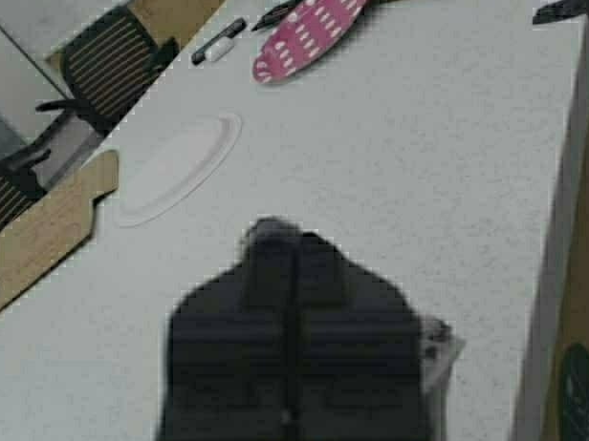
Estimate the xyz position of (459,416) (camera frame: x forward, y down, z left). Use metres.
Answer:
(0.288, 0.093, -0.078)

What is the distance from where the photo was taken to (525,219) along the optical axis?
351 millimetres

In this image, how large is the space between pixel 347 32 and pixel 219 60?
352mm

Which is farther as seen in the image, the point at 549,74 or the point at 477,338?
the point at 549,74

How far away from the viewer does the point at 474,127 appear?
0.447 metres

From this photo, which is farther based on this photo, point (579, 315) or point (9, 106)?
point (9, 106)

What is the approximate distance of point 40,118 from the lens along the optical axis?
188.85 inches

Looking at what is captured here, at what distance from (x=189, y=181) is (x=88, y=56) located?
60.13 inches

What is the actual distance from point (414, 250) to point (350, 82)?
30.4cm

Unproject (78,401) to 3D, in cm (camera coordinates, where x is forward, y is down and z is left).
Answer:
(51.7, 15.0, 17.8)

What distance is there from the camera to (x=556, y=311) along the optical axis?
0.336 meters

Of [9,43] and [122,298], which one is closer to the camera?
[122,298]

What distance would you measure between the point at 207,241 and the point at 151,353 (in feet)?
0.413

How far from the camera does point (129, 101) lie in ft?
6.886

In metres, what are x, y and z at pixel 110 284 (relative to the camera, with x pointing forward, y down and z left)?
(0.650, 0.067, 0.192)

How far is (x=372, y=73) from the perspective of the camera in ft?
2.064

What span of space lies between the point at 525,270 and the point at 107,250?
528 mm

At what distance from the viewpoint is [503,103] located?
1.462 ft

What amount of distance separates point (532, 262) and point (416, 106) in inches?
9.19

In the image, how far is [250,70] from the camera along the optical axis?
35.50 inches

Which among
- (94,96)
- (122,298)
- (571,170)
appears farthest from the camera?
(94,96)

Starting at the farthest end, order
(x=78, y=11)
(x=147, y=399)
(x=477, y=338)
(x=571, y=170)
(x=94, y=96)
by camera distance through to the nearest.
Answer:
(x=78, y=11) > (x=94, y=96) > (x=147, y=399) > (x=571, y=170) > (x=477, y=338)

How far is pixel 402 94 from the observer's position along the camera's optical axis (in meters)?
0.554
